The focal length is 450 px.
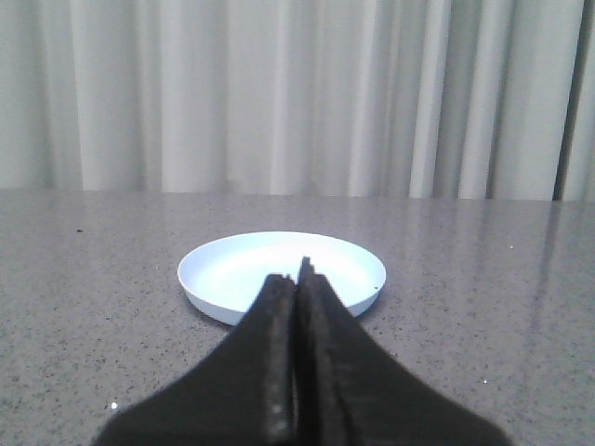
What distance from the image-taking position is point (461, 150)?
2.527ft

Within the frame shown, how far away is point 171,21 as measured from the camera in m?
0.683

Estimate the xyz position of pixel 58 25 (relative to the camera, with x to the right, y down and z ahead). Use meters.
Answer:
(-0.366, -0.269, 0.700)

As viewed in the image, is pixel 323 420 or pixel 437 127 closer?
pixel 323 420

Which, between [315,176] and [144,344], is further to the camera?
[315,176]

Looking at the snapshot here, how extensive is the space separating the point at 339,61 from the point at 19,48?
49.5 centimetres

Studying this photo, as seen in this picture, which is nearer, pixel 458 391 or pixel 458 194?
pixel 458 391

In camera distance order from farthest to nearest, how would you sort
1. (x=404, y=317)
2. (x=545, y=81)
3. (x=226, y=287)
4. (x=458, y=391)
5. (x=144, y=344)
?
(x=545, y=81) → (x=226, y=287) → (x=404, y=317) → (x=144, y=344) → (x=458, y=391)

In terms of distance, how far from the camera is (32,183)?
76.4 centimetres

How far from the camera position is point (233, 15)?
2.337ft

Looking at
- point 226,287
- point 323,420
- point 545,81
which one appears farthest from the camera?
point 545,81

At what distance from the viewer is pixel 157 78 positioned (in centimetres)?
71.8

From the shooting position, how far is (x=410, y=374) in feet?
0.244

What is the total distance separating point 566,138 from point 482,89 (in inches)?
6.84

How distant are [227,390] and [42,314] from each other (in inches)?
13.69

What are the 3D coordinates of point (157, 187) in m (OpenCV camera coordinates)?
(-0.238, -0.026, 0.773)

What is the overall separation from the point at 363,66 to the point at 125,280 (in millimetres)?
481

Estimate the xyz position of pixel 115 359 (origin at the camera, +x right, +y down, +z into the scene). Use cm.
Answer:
(-11.9, 10.3, 30.0)

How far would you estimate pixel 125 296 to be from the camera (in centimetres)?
38.6

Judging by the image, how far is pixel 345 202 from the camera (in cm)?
73.1

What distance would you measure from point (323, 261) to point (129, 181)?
0.439 metres

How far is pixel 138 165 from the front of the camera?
0.767 metres
